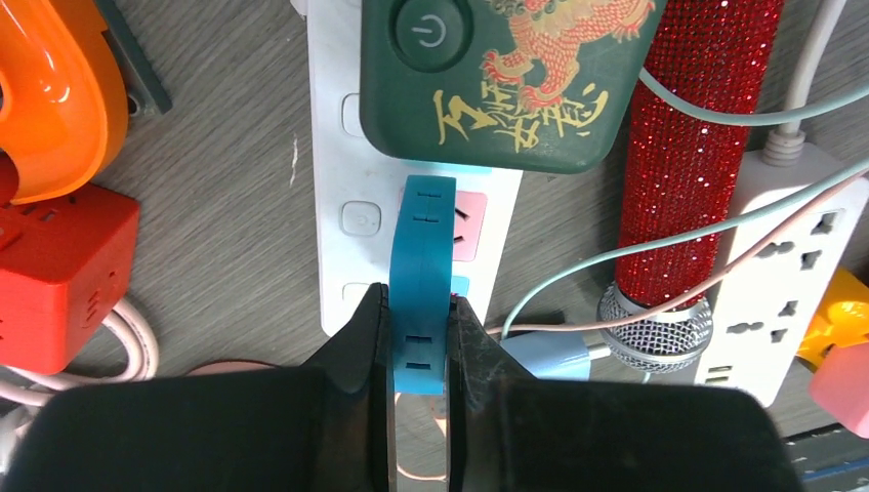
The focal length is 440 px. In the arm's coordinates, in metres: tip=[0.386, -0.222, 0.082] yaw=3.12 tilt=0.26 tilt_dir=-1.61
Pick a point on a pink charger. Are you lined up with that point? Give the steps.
Pink charger: pixel (840, 381)
Going straight down, the gripper lands at: (425, 301)
Gap right in the picture ≈ 0.228 m
Gap up in the picture ≈ -0.099 m
Picture right, in the arm's axes = (cos(yaw), sin(yaw)) = (cos(3.12), sin(3.12)) = (-1.000, 0.022)
Picture up, in the arm's axes = (-sin(yaw), cos(yaw)) = (-0.022, -1.000)
Move = gap right × picture right + gap up × picture up = 0.228 × (-1.000, 0.022) + (-0.099) × (-0.022, -1.000) = (-0.226, 0.104) m
Target = tip + move = (0.386, -0.222) + (-0.226, 0.104) = (0.160, -0.118) m
Length of the move = √((-0.226)² + 0.104²) = 0.249 m
Lined up (within 0.02 m)? 0.249 ≥ 0.02, so no
